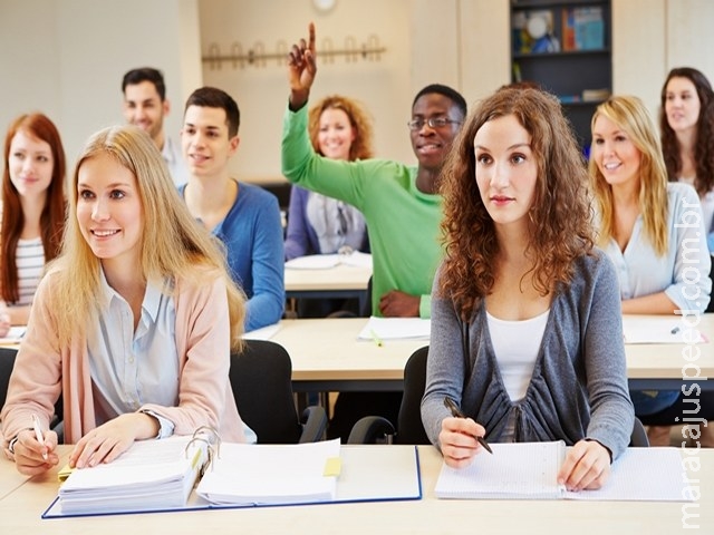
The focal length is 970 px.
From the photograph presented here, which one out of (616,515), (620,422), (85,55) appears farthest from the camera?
(85,55)

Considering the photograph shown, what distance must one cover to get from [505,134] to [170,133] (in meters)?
5.71

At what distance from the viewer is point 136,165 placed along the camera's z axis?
85.0 inches

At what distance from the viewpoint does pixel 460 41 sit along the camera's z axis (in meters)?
7.85

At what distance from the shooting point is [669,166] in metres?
4.82

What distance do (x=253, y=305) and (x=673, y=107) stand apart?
271cm

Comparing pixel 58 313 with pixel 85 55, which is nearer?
pixel 58 313

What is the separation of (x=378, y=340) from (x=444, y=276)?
0.85 metres

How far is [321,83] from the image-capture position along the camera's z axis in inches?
337

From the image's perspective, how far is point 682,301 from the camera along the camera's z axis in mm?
3146

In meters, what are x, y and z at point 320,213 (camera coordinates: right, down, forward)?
(-0.19, -0.28, 5.08)

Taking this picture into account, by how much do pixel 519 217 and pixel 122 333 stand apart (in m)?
0.92

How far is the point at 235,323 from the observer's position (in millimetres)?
2375

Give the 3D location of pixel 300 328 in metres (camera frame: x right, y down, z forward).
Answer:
(-0.19, 0.21, 3.30)

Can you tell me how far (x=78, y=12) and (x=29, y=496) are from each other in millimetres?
6380

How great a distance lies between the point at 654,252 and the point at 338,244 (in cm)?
223

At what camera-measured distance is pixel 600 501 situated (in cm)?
165

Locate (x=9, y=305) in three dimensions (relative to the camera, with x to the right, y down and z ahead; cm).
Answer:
(-128, 14, 354)

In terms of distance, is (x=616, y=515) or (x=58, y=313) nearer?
(x=616, y=515)

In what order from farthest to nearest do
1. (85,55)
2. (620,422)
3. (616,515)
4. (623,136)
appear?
(85,55) > (623,136) > (620,422) > (616,515)

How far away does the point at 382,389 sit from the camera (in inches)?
105

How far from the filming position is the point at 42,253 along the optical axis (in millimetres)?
3547

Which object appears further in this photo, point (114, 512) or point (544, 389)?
point (544, 389)
